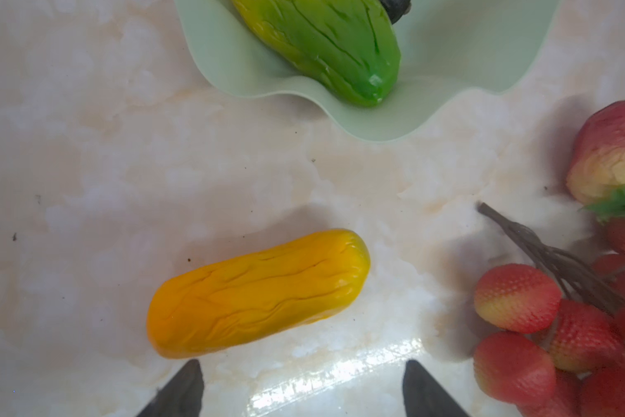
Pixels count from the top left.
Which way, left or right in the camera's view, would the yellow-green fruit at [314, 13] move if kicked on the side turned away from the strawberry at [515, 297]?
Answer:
right
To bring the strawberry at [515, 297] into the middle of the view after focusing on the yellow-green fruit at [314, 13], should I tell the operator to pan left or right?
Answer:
right
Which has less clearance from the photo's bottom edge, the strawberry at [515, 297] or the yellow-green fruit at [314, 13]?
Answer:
the strawberry
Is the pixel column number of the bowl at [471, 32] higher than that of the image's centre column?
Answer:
yes
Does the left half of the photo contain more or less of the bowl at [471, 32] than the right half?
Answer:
less
